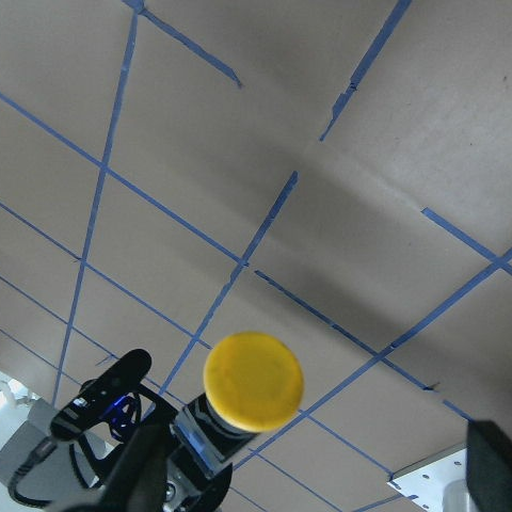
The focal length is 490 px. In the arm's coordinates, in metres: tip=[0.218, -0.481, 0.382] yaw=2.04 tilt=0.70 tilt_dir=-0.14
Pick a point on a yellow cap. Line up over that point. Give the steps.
Yellow cap: at (254, 384)
Where the gripper would land: (474, 82)
Offset right in the picture ≈ -0.057 m
Offset up in the picture ≈ -0.074 m
Picture right, in the arm's axes = (cos(yaw), sin(yaw)) = (cos(2.04), sin(2.04)) = (-0.452, 0.892)
Picture up, in the arm's axes = (-sin(yaw), cos(yaw)) = (-0.892, -0.452)
Move = offset right × picture right + offset up × picture up = -0.057 × (-0.452, 0.892) + (-0.074) × (-0.892, -0.452) = (0.092, -0.017) m
New position = tip + move = (0.218, -0.481) + (0.092, -0.017) = (0.310, -0.498) m
Length of the move = √(0.092² + (-0.017)²) = 0.094 m
Lined up already (within 0.02 m)? 0.094 ≥ 0.02, so no
